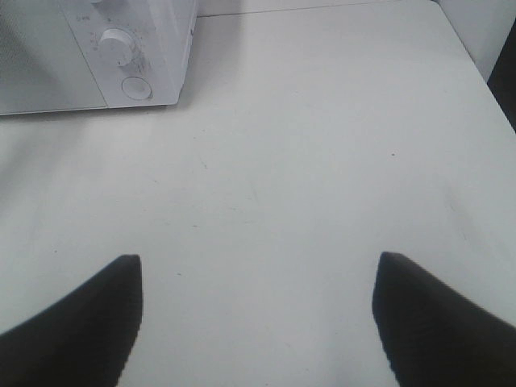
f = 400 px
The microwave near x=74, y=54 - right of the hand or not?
no

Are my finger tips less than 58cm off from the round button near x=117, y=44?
yes

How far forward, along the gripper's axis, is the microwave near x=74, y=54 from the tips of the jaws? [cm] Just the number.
38.8

